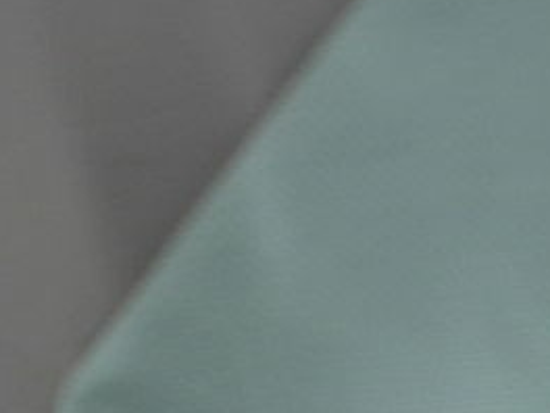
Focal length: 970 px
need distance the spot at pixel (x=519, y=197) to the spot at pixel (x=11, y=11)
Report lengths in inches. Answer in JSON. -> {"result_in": 4.0}
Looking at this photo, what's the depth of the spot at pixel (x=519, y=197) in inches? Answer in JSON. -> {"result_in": 7.6}
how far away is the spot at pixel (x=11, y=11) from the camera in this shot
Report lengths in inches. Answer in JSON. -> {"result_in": 6.5}
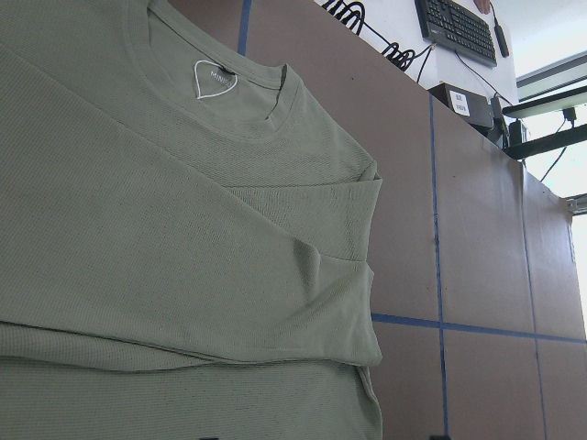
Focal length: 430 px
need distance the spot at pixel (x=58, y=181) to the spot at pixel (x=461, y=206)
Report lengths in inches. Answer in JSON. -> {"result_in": 25.9}
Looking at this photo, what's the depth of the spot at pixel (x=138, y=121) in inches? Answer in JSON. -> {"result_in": 14.1}
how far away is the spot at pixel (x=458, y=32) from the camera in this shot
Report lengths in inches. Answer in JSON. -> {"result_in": 45.3}
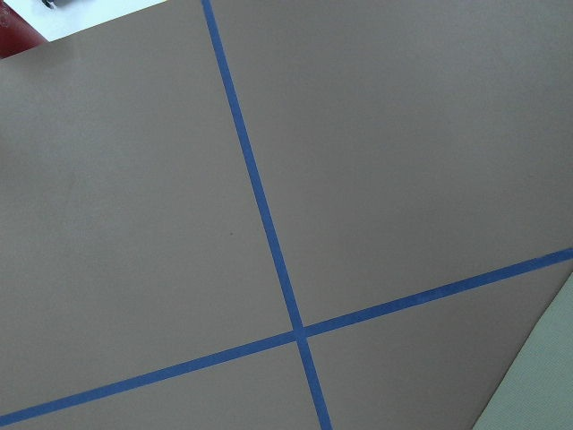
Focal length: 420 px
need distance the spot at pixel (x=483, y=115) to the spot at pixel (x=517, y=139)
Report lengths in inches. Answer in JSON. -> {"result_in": 1.6}
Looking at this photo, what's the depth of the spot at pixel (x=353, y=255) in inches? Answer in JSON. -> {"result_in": 16.0}
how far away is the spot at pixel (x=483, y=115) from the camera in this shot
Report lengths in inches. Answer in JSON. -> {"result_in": 16.5}
